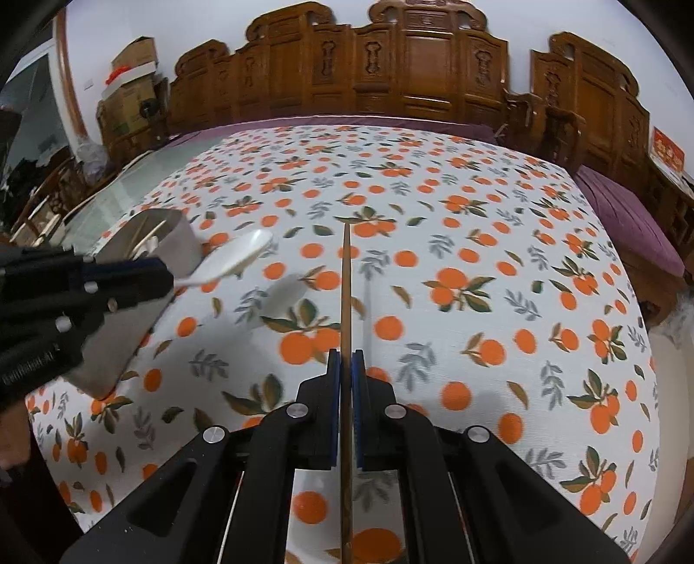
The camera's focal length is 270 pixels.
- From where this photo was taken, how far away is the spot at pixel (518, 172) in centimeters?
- 35.5 cm
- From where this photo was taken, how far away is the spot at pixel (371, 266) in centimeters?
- 23.0 cm
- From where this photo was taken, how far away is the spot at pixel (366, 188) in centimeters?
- 32.0 cm
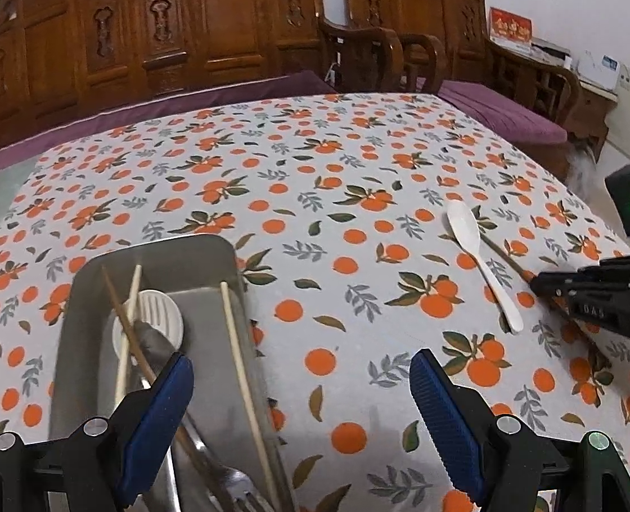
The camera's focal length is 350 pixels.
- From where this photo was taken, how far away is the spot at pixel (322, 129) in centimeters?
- 51.0 cm
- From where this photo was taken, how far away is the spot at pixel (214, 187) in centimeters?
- 38.1 cm
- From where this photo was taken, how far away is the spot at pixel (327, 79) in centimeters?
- 107.7 cm
